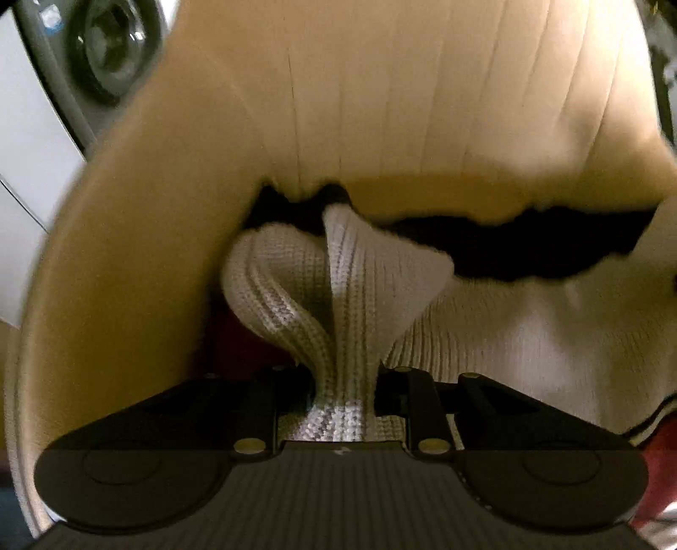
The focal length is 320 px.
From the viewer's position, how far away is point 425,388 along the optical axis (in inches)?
3.59

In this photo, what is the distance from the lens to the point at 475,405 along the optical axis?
7.8 cm

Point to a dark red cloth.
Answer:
(237, 339)

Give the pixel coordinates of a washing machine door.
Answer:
(106, 47)

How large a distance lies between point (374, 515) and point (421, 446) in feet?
0.075

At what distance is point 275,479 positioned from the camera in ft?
0.169

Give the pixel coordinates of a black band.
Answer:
(529, 250)

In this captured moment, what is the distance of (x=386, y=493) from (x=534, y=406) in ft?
0.165

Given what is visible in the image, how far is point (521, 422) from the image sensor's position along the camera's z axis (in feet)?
0.210

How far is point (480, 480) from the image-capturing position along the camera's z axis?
48 mm

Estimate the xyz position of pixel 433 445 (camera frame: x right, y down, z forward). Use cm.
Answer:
(1.9, 3.6, 6.2)

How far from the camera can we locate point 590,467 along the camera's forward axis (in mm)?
43

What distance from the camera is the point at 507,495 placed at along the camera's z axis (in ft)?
0.143

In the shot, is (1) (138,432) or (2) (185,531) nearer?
(2) (185,531)

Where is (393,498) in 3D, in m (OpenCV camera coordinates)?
(0.008, 0.038, 0.047)

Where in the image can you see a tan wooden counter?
(423, 106)

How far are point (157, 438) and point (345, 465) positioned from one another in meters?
0.042

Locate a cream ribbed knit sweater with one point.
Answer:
[529, 339]

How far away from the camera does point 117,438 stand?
53mm

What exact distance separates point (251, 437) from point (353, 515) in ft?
0.104
